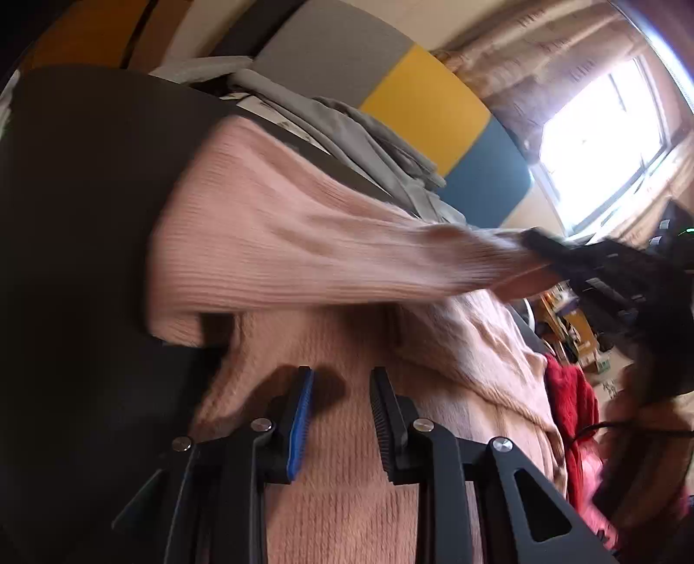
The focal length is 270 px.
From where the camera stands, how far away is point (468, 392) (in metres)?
0.191

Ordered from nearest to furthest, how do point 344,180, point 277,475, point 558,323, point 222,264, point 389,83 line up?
point 277,475
point 222,264
point 344,180
point 389,83
point 558,323

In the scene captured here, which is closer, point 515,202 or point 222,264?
point 222,264

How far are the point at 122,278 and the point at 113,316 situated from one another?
2.2 centimetres

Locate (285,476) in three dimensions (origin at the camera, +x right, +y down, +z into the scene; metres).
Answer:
(-0.016, 0.050, 0.063)

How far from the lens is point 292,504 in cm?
8.8

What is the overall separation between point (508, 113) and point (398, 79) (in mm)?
471

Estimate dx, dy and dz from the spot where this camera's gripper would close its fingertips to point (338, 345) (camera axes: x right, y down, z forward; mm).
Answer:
(-2, -8, 24)

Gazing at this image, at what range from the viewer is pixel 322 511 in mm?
91

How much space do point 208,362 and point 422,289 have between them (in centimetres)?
10.8

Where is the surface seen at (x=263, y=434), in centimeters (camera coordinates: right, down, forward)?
(-2.4, 4.1, 7.1)

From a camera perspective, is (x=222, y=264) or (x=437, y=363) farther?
(x=437, y=363)

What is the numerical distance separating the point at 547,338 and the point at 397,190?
136.7cm

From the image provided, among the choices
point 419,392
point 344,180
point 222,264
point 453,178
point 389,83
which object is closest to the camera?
point 222,264

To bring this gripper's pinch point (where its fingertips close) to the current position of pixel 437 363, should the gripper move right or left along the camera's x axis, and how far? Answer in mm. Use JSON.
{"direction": "right", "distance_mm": 69}

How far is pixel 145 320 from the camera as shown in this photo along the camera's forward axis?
0.101 metres

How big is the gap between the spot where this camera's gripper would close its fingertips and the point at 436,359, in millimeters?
85

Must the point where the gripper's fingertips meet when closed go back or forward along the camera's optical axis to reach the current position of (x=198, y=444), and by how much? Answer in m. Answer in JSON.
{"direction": "back", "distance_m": 0.063}

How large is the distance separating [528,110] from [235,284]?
1.153 m

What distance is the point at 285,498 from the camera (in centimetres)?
8.9

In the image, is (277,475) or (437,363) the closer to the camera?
(277,475)

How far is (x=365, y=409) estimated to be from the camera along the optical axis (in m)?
0.137

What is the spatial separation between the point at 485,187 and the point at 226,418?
1.081 metres

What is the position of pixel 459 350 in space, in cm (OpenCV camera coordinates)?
(9.4, 4.0, 19.5)

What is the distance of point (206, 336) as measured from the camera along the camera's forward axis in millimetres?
113

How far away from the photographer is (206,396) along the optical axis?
101 mm

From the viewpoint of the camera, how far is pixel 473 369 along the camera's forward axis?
0.645 ft
